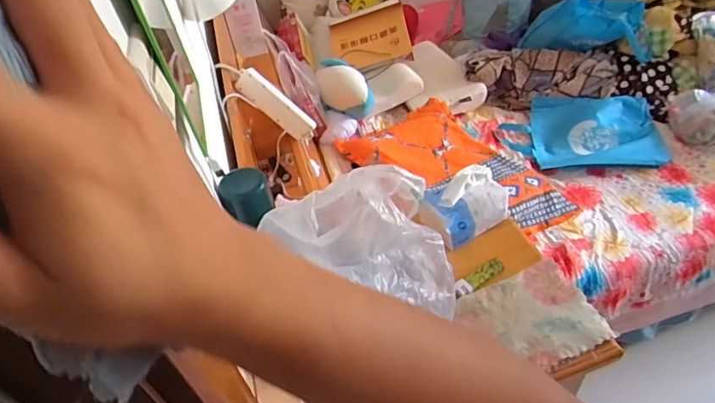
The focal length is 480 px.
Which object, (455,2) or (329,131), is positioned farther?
(455,2)

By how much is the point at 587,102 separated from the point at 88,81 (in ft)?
5.948

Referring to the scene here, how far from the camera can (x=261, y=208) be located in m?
0.663

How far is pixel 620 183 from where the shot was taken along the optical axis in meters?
1.455

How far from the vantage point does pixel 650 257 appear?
1.236m

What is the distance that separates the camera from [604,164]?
150.5 centimetres

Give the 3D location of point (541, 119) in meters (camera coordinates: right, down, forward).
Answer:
(0.659, -0.295, 1.700)

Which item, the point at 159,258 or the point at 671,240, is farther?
the point at 671,240

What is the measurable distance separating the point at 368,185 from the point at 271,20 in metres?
1.925

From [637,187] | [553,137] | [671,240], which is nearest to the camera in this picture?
[671,240]

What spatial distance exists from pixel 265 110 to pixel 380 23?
1.083 metres

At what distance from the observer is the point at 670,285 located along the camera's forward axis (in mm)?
1283

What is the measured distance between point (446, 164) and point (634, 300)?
0.661 meters

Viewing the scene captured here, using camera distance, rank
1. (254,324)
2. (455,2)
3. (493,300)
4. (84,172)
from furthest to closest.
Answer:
1. (455,2)
2. (493,300)
3. (254,324)
4. (84,172)

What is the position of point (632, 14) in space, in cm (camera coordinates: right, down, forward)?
(97.4, -66.3, 168.0)

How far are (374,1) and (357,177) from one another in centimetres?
184.6

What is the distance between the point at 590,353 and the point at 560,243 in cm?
70.9

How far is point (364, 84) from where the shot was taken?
1585 mm

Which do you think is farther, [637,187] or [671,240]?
[637,187]

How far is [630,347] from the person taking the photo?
1.533 meters

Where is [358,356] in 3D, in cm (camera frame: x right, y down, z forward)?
(0.1, 7.0, 21.4)

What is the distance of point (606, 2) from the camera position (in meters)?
1.725

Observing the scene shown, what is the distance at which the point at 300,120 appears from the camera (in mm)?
1098
